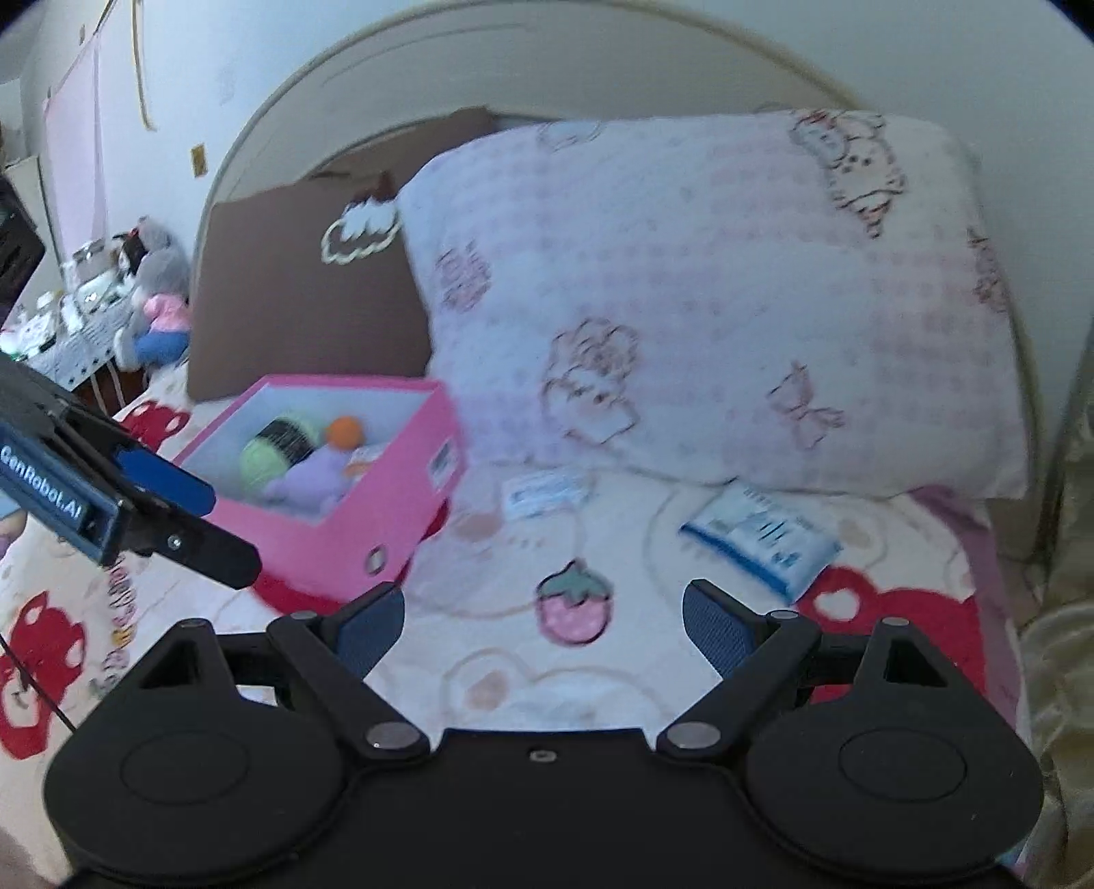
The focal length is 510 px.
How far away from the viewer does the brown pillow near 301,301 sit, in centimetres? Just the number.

66.4

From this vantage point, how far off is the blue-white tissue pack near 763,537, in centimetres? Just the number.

39.6

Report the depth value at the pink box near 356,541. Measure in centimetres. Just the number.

39.1

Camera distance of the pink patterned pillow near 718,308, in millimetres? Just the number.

431

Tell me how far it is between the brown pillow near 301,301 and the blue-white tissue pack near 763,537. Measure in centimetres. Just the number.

67.7

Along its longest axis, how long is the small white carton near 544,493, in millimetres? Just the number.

86

